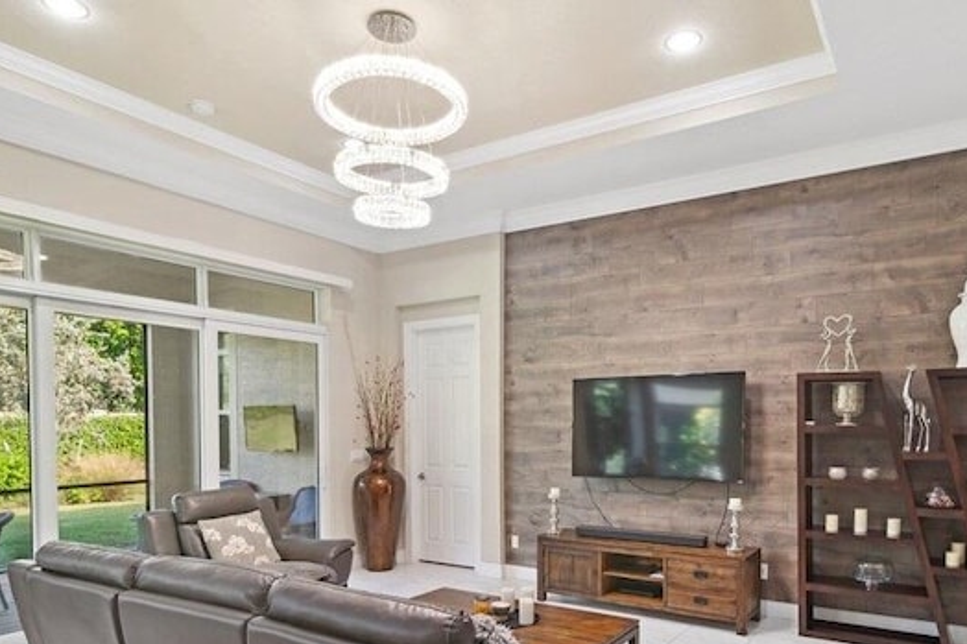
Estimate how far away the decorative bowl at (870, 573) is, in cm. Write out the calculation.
Opposite edges: (853, 575), (892, 575)
Actual size ≈ 23.8 cm
Apparent size = 892 − 853 = 39 px
Focal length ≈ 660 px
Depth = focal length × actual size / apparent size = 660 × 23.8 / 39 = 402.8 cm
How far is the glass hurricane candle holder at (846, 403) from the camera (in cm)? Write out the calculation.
Opposite edges: (848, 381), (848, 426)
Actual size ≈ 27.7 cm
Apparent size = 426 − 381 = 45 px
Depth = focal length × actual size / apparent size = 660 × 27.7 / 45 = 406.3 cm
